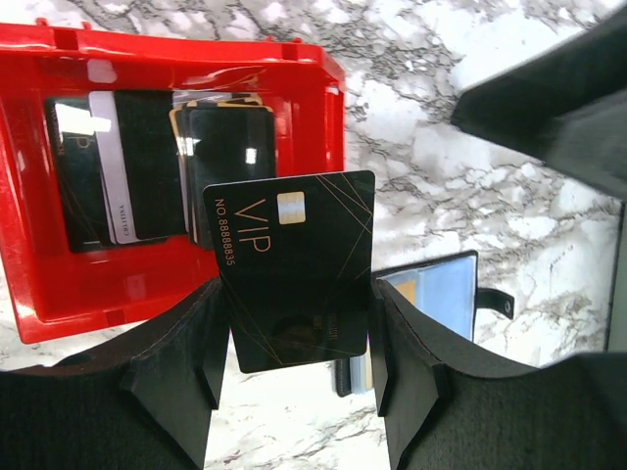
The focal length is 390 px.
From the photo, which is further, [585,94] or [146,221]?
[146,221]

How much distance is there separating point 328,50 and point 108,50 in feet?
0.524

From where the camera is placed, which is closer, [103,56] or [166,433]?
[166,433]

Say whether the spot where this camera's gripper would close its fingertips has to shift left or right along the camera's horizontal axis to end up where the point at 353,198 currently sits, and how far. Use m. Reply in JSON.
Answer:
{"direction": "right", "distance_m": 0.019}

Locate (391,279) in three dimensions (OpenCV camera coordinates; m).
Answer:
(0.061, 0.033, 0.317)

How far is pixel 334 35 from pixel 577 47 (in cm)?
16.7

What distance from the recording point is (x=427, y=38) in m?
0.298

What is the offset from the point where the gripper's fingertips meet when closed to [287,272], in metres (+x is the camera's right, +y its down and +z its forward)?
(-0.004, -0.007, -0.015)

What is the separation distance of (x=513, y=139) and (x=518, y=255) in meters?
0.287

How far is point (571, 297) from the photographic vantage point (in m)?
0.460

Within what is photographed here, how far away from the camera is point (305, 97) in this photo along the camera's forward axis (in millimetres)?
239

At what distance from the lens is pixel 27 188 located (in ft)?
0.651

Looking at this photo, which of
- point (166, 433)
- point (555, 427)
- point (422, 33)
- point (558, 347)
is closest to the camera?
point (555, 427)

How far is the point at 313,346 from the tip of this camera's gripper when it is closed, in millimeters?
24

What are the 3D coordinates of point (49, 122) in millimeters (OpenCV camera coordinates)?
(-143, -63, 203)

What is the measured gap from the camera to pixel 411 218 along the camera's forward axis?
0.328 m

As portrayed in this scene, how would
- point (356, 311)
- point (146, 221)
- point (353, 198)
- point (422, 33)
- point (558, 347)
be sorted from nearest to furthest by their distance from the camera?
point (353, 198) → point (356, 311) → point (146, 221) → point (422, 33) → point (558, 347)

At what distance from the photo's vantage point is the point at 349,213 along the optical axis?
12.7 centimetres

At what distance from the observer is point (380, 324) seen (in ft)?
0.381

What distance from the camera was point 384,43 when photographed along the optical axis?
0.928ft

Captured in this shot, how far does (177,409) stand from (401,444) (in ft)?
0.175

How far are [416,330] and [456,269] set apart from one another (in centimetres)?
27.8

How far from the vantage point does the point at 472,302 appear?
0.369m

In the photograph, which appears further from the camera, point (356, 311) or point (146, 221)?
point (146, 221)

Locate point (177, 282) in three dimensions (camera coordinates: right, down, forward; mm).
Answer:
(-73, 22, 201)

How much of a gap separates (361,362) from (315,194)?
0.226 m

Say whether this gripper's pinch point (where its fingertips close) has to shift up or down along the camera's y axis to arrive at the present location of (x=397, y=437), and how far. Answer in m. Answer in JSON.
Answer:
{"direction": "down", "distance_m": 0.031}
